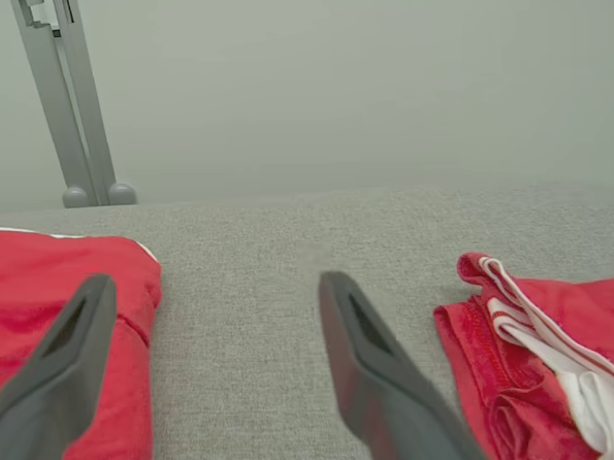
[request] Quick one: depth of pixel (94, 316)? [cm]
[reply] 8.7
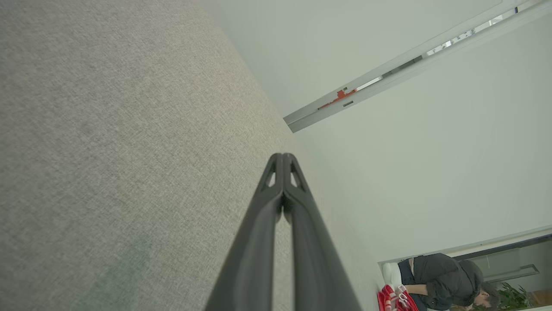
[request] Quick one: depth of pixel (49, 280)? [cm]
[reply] 10.0
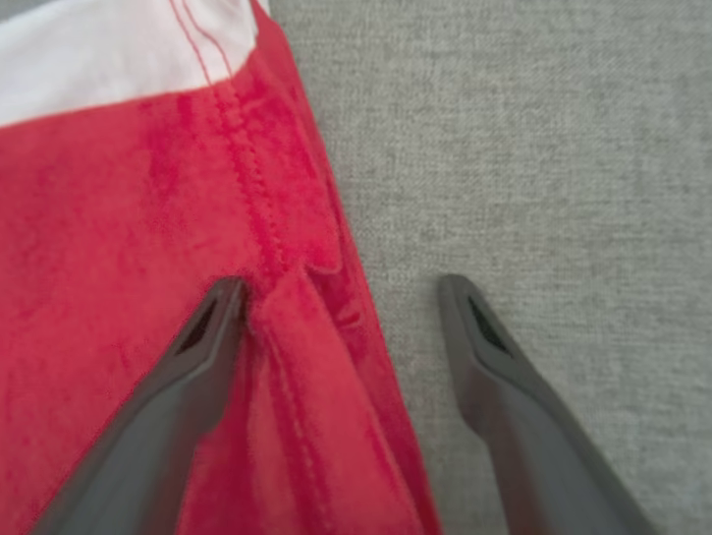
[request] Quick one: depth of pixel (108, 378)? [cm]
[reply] 9.3
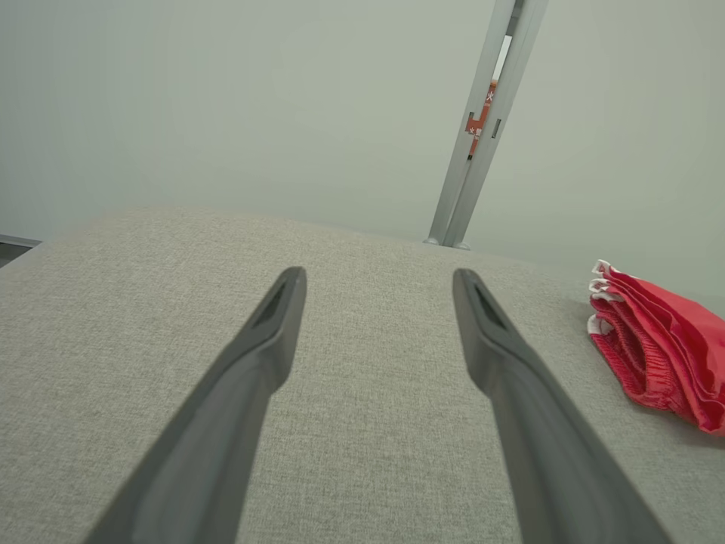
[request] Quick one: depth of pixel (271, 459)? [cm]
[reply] 20.3
